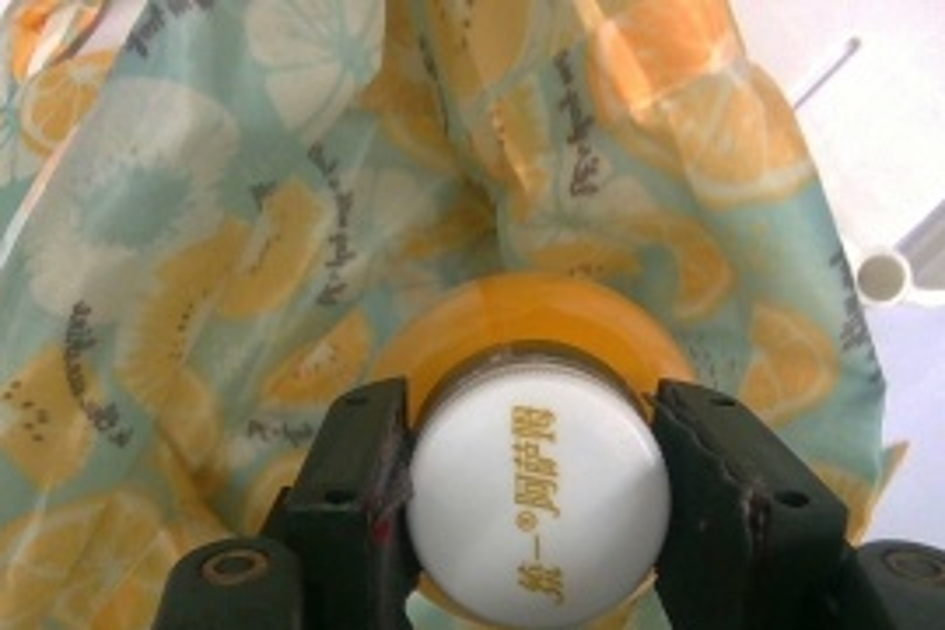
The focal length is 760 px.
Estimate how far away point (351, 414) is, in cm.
9.9
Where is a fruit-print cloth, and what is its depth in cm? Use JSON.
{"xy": [222, 176], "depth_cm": 14.3}
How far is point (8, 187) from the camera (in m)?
0.201
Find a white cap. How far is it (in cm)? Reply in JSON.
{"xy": [537, 512], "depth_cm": 9.1}
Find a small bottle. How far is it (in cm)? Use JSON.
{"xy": [579, 470], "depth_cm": 9.0}
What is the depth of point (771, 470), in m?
0.080
